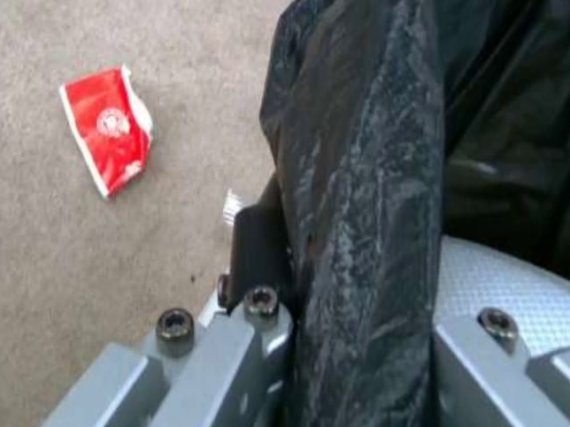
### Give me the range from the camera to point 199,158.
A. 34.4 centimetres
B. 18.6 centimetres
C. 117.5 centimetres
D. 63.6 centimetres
D

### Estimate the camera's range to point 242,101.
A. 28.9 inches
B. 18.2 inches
A

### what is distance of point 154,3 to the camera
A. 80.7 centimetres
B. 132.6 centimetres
A

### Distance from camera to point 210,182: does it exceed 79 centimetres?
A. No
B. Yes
A

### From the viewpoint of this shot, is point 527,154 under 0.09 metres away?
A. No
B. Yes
A

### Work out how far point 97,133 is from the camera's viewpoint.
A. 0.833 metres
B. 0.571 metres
B

